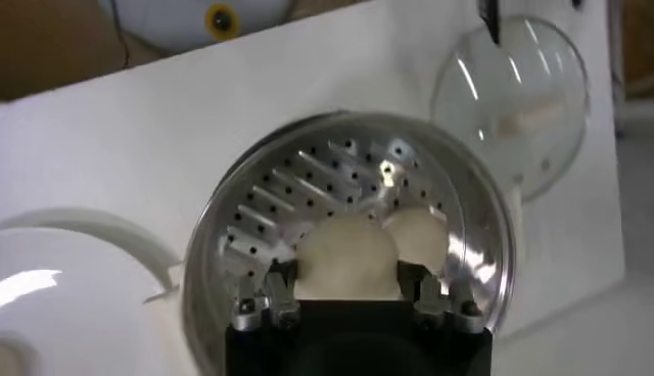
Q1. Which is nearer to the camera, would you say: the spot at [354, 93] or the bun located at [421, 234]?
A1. the bun located at [421, 234]

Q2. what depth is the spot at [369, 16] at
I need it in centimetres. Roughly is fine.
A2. 45 cm

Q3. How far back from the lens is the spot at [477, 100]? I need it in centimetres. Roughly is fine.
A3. 51 cm

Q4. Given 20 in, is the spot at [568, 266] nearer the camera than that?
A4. no

